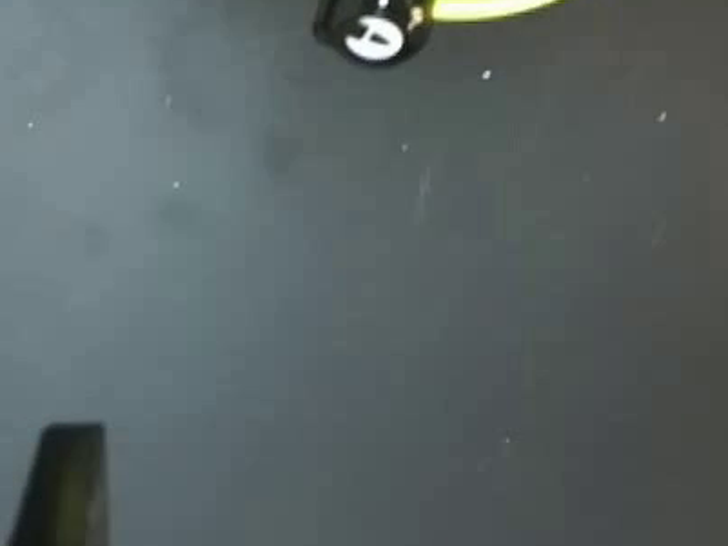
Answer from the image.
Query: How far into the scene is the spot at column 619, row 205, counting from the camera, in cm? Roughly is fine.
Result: 35
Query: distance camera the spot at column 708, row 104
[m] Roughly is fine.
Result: 0.34
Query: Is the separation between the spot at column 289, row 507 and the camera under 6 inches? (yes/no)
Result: no
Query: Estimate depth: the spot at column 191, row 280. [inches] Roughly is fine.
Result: 14
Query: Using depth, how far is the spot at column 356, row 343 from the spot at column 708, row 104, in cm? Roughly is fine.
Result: 11
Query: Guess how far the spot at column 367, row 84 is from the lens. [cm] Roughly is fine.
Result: 34
